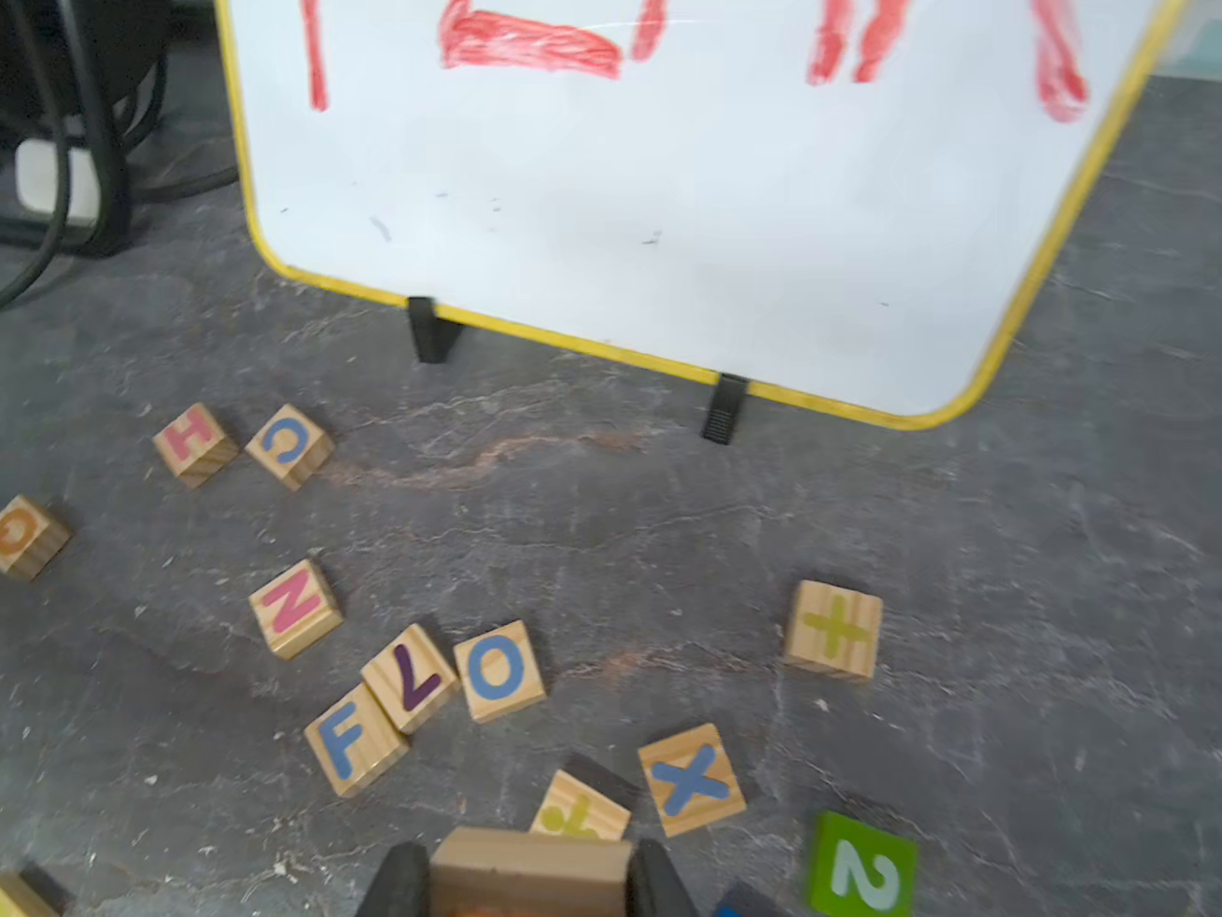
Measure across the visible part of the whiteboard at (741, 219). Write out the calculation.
Physical size ≈ 35.4 cm
Edges: (248, 219), (1074, 219)
Size in pixels = 1074 - 248 = 826 px
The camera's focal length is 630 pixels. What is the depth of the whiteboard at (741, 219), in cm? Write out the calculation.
Depth = focal length × physical size / size in pixels = 630 × 35.4 / 826 = 27.0 cm
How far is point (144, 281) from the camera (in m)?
0.390
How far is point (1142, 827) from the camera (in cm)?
21.4
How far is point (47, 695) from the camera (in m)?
0.294
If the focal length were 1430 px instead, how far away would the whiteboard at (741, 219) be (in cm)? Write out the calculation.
Depth = focal length × physical size / size in pixels = 1430 × 35.4 / 826 = 61.3 cm
